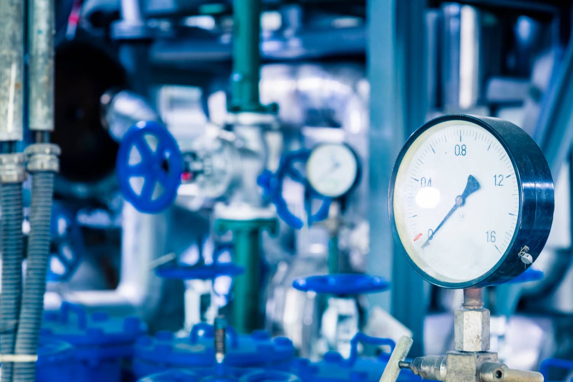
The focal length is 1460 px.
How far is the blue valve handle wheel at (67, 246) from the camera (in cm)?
275.1
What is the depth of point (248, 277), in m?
2.571
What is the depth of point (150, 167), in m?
2.248
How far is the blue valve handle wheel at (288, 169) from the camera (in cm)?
250.1
